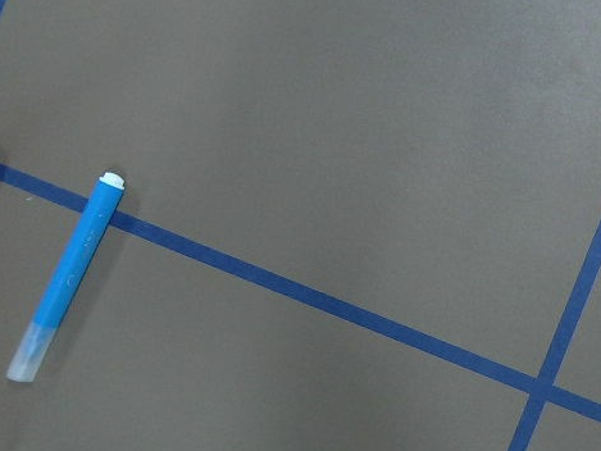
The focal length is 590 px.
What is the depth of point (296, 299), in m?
0.355
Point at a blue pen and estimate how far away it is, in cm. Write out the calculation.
Pixel: (107, 194)
Edge pixels: (17, 380), (116, 174)
Apparent span = sqrt((116 - 17)^2 + (380 - 174)^2) = 229 px
True span: about 13.5 cm
Distance = focal length * true span / apparent span = 590 * 13.5 / 229 = 34.8 cm
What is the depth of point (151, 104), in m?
0.360
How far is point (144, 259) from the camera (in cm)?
35.8
